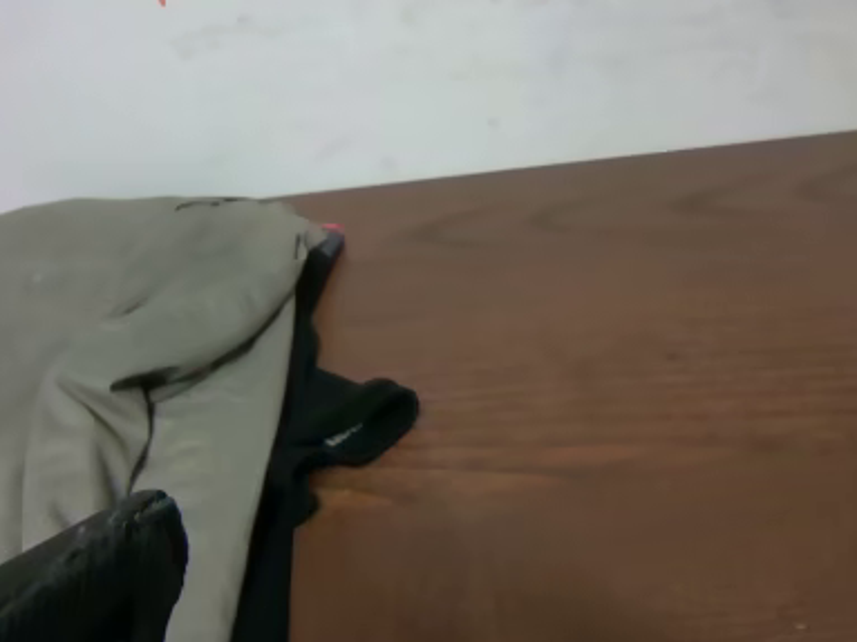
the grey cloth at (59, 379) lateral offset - Left: 19.5 centimetres.
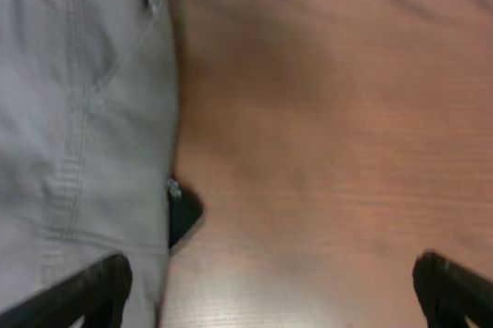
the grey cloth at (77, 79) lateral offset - Left: 13.8 centimetres.
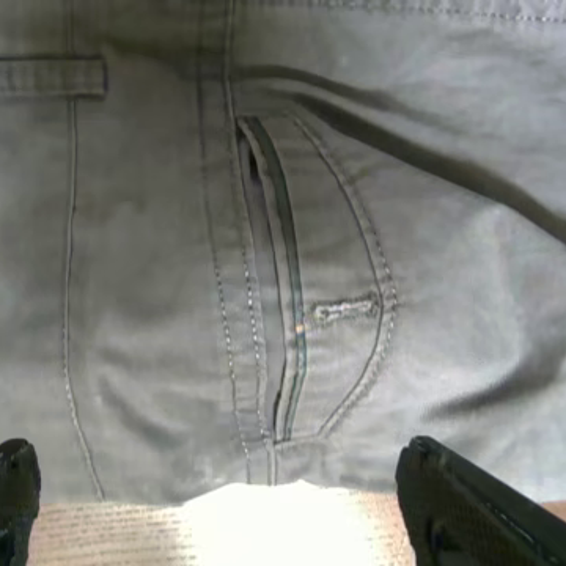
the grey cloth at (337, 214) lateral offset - Right: 3.3 centimetres.
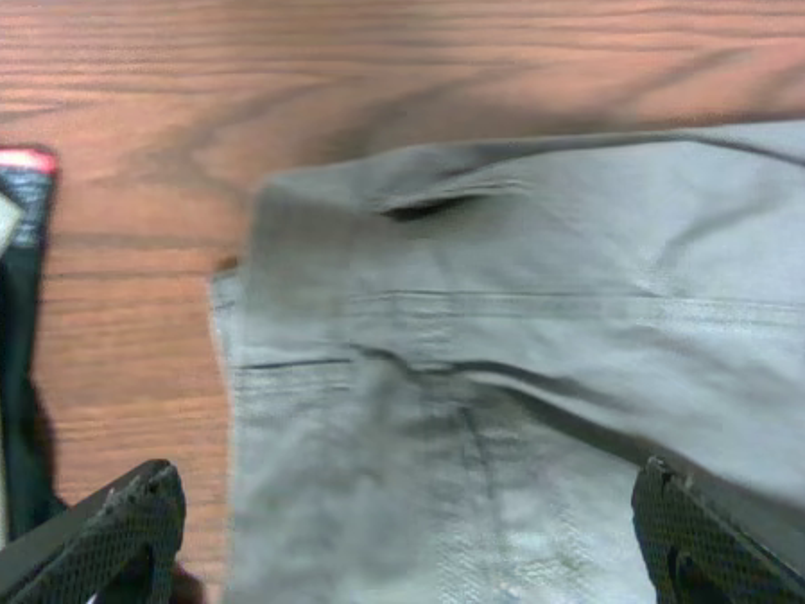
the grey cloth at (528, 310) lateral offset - Right: 5.4 centimetres.
